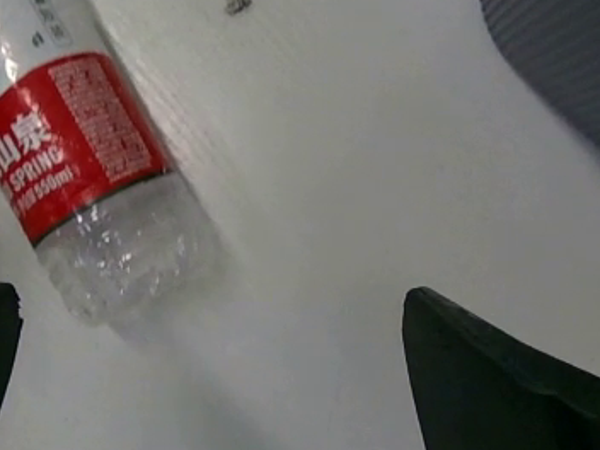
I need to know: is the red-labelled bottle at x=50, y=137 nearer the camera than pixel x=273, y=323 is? yep
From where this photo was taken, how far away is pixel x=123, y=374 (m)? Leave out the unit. 0.287
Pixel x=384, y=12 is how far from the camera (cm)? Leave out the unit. 29.9
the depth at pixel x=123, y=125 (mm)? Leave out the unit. 239
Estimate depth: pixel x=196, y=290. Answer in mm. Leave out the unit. 291
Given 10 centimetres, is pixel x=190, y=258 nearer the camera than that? nope
